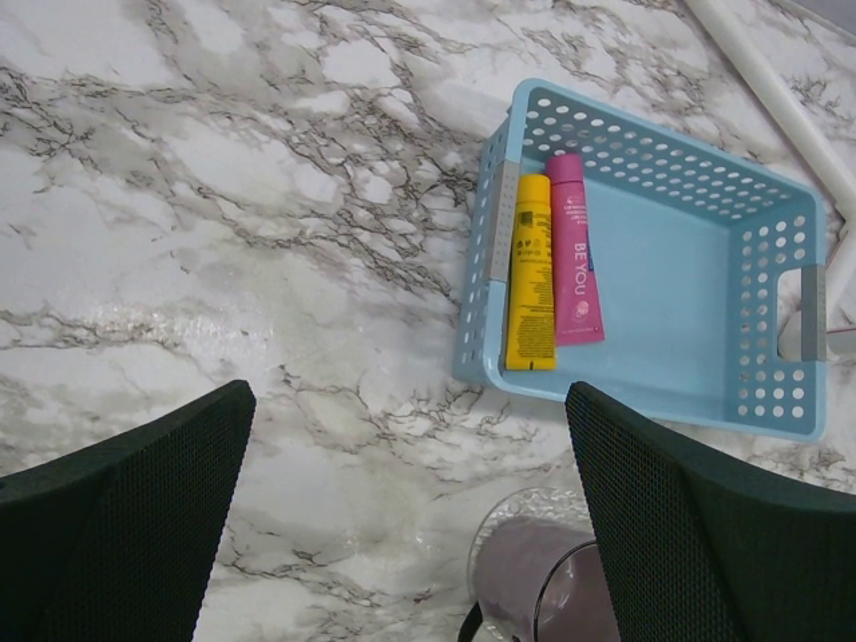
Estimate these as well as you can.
To lose sight of the pink toothpaste as quickly as possible by panning, which way should the camera go, right or left?
=> left
Would a leftward sideways sweep of the gripper, in the camera's view, be the direction that could clip the pink toothpaste?
=> no
To hold on to the basket near (697,230) with a single half-width crop, which side should I cut away, right or left?
=> left
